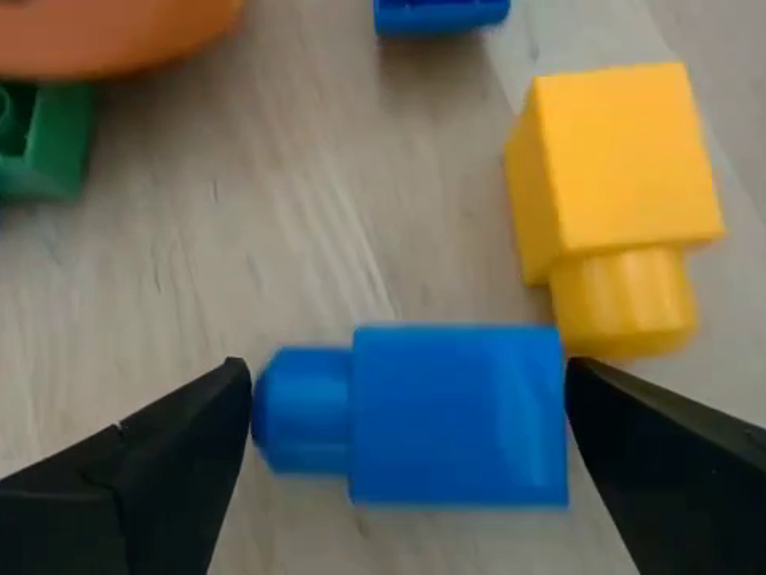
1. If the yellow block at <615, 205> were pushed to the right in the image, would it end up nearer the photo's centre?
No.
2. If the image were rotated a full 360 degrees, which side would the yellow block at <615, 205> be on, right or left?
Right.
